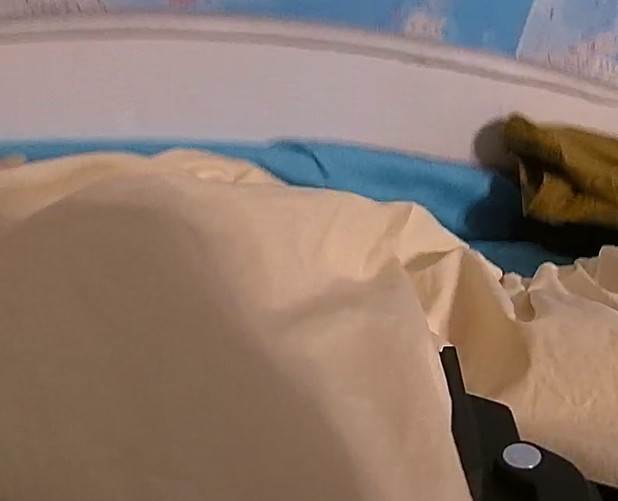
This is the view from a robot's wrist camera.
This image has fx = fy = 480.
Give the depth of the olive garment near x=597, y=183 relative to the camera. Answer in cm. 33.4 centimetres.
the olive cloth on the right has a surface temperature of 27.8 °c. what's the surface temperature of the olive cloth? 27.8 °c
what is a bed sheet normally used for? it's used to cover a mattress so it's clean and comfy to sleep on.
hey which is further back, the spot at pixel x=284, y=58 or the blue bed sheet near x=385, y=175 The blue bed sheet near x=385, y=175.
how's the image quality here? a bit soft and grainy
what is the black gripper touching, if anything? looks like the cream fabric
Looking at this photo, what's the depth of the spot at pixel x=477, y=192 in cm? 42.0 centimetres.
